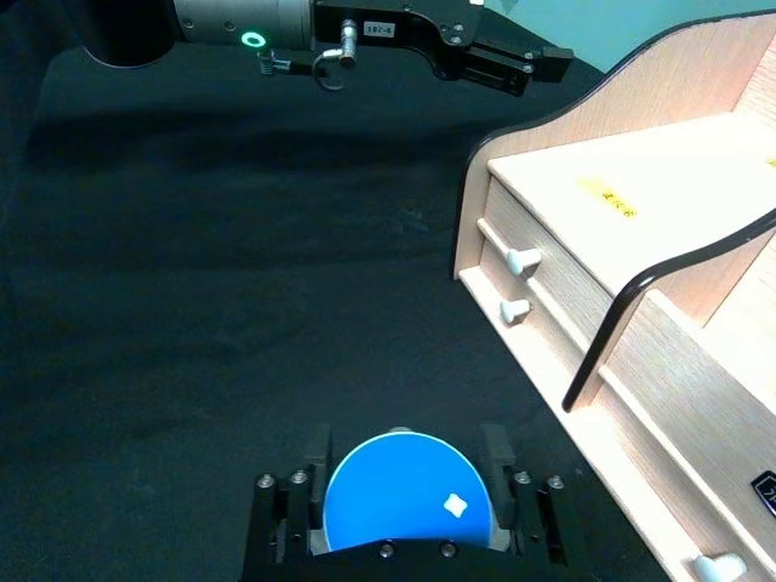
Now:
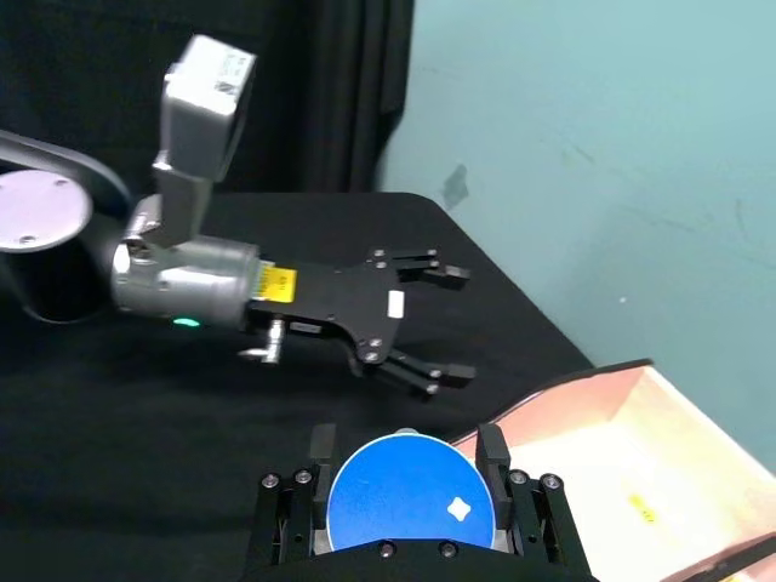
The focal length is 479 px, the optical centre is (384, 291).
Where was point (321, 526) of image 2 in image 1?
on the gripper
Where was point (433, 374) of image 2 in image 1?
[526, 56]
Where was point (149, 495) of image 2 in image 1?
[245, 245]
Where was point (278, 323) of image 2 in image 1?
[349, 23]
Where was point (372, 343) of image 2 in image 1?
[456, 28]
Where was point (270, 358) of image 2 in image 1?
[346, 53]
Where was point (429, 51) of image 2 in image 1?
out of view
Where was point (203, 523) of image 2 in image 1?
[300, 261]
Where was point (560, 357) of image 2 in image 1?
hidden
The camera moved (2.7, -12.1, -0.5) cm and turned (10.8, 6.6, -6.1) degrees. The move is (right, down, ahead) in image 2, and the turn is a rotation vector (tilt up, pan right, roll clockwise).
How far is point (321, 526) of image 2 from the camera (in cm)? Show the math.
Same point in image 1: it moves with the camera, so can't triangulate
Estimated depth ≈ 13.0 cm
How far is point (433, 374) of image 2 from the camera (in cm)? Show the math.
Same point in image 1: (526, 56)
Lens distortion: small
With the camera's turn undone = (526, 56) rotated by (-10.8, -6.6, 6.1) degrees = (478, 176)
Disparity in y = 176 − 374 = -198 px
Pixels from centre = 176 − 291 = -115 px
Depth = (focal length × move down − pixels from centre × move ahead) / disparity = (479 × (-12.1) − (-115) × (-0.5)) / (-198) = (-5795.9 − 57.5) / (-198) = -5853.4 / (-198) = 29.6 cm
